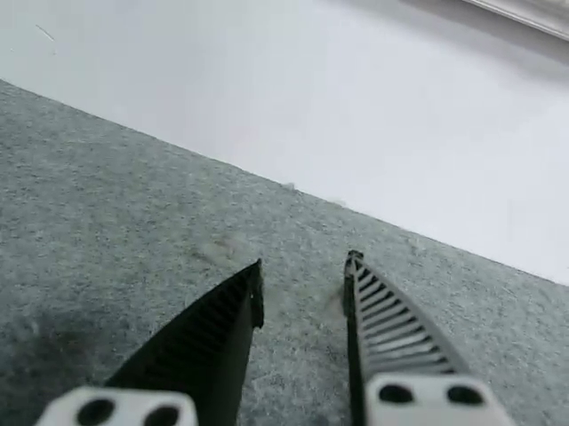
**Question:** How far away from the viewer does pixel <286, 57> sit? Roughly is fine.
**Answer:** 40 centimetres

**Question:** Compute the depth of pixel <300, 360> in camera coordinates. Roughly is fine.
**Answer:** 27 centimetres

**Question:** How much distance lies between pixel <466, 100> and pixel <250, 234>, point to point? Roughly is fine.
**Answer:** 25 centimetres

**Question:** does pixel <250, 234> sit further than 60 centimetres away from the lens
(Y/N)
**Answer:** N

